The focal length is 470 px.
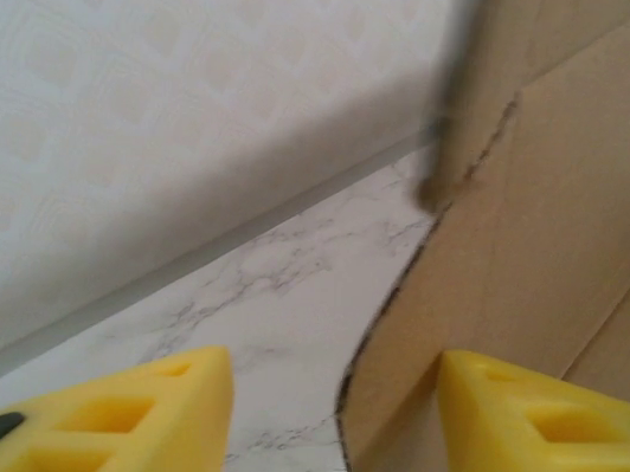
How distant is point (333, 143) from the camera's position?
431 millimetres

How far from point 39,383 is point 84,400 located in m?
0.261

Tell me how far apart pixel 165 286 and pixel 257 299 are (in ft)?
0.250

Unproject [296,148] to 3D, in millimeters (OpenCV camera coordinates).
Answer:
(-16, -77, 405)

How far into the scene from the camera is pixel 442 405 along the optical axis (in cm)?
9.4

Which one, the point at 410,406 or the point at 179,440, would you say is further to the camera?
the point at 410,406

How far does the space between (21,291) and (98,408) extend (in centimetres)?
29.3

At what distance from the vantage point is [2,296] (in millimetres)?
310

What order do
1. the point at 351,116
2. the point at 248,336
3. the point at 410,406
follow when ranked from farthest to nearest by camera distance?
the point at 351,116
the point at 248,336
the point at 410,406

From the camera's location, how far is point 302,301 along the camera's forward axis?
12.54 inches

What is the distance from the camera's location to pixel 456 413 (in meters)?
0.083

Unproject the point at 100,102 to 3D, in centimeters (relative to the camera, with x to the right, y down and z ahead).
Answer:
(-13.0, -8.1, 28.2)

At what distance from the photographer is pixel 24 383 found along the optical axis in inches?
11.33

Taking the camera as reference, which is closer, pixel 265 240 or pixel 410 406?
pixel 410 406

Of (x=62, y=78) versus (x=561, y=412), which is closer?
(x=561, y=412)

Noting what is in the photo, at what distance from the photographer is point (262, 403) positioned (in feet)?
0.868

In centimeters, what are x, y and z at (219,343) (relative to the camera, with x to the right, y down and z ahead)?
(-6.0, 6.8, 29.8)

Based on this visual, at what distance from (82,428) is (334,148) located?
1.264 ft

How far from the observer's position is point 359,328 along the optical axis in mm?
298

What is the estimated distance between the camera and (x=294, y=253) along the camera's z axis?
353 mm

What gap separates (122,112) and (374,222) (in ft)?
0.652

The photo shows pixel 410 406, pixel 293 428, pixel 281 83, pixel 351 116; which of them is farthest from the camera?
pixel 351 116
